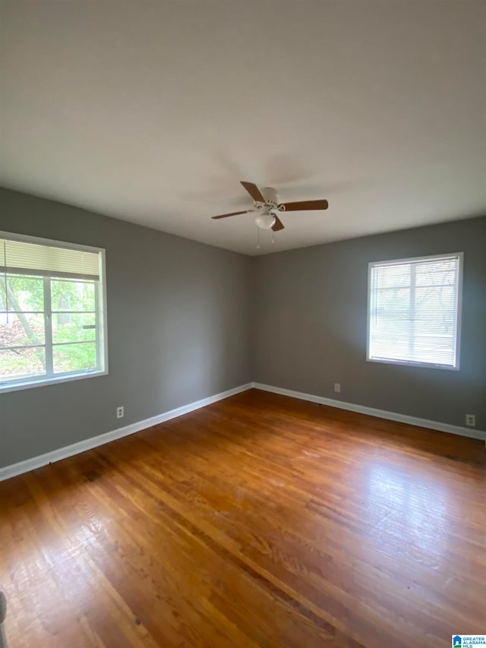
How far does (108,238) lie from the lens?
9.86ft

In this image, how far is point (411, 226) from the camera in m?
3.39

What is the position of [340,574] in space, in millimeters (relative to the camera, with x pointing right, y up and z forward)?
(557, -1431, 1518)

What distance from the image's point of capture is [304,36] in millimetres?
1062

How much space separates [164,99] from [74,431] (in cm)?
300

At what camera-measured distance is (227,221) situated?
3.16m

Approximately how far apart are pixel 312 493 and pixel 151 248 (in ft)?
10.5

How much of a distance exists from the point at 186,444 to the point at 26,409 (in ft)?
5.17

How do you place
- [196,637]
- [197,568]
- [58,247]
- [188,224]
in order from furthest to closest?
1. [188,224]
2. [58,247]
3. [197,568]
4. [196,637]

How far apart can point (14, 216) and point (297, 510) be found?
11.3 feet

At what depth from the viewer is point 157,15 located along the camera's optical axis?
3.24 ft

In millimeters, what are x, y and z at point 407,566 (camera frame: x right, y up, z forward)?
(967, -1425, 1563)

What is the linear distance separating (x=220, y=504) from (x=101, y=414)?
1.73 metres

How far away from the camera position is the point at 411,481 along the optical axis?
7.72 feet

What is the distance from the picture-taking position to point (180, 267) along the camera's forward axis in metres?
3.79

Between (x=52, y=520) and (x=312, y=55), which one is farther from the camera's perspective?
(x=52, y=520)

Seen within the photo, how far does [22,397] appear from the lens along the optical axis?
2.44m

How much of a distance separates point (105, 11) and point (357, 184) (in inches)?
76.4

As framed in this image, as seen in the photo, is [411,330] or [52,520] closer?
[52,520]

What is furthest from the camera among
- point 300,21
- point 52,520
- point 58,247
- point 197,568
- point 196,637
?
point 58,247

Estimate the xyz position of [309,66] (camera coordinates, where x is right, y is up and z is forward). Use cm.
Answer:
(30, 115, 119)

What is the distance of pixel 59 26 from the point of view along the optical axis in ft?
3.41
